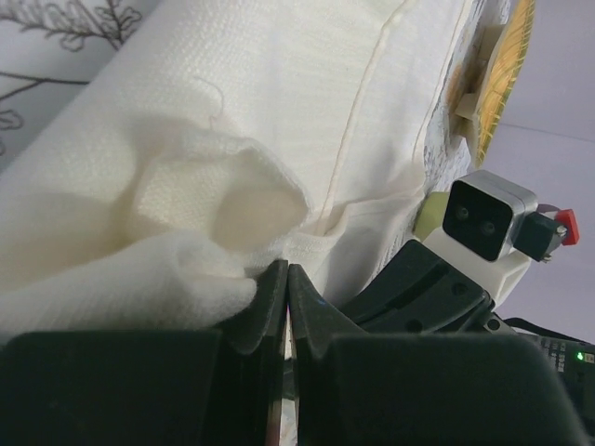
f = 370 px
What is the distance between the camera and the spot at column 413, row 229? Reply in plain English.
Answer: The spot at column 413, row 229 lies at roughly 42.7 cm from the camera.
Of the two, the spot at column 158, row 53 and the spot at column 360, row 117, which is closest to the camera? Reply in plain English.
Answer: Between the spot at column 158, row 53 and the spot at column 360, row 117, the lens is nearest to the spot at column 158, row 53.
Between the spot at column 390, row 42 and the spot at column 93, row 223, which is at greater depth? Reply in plain English.
Answer: When the spot at column 390, row 42 and the spot at column 93, row 223 are compared by camera distance, the farther is the spot at column 390, row 42.
